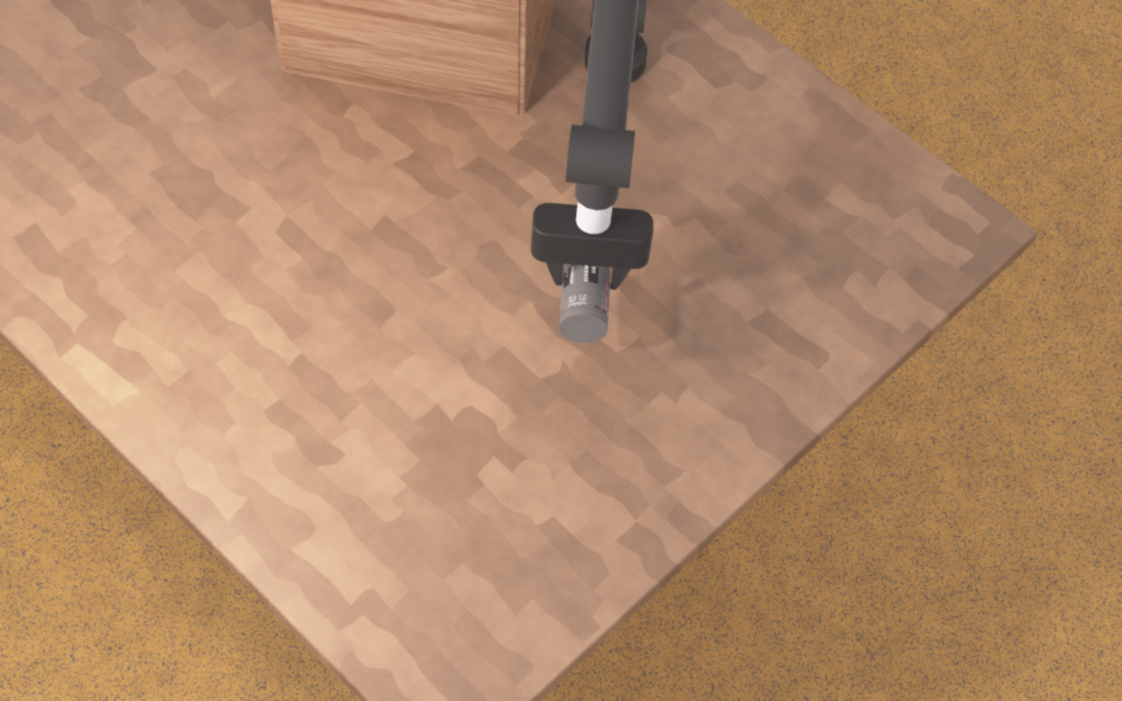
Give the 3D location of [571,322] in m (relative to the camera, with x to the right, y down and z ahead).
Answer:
(0.014, -0.037, 2.499)

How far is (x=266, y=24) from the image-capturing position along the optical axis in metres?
2.928

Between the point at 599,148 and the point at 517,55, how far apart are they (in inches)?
19.15

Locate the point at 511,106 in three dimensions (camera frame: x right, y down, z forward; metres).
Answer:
(-0.072, -0.356, 2.834)

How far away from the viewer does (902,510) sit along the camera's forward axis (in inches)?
138.14

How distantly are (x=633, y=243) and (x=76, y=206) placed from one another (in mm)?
839

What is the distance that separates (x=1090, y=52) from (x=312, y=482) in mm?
2277

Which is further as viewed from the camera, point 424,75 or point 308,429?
point 424,75

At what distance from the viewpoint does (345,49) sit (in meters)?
2.805

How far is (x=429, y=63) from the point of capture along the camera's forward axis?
2.792 meters

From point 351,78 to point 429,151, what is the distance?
17.0 cm

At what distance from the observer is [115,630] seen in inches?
131.69

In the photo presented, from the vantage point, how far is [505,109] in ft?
9.329

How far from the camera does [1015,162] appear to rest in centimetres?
393.5

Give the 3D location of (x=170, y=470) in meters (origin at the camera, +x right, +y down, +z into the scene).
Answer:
(-0.506, 0.156, 2.523)

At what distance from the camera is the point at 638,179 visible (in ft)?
9.163

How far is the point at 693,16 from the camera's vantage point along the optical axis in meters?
2.960

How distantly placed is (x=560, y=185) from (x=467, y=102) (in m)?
0.197

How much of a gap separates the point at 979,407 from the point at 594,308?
1.362 meters
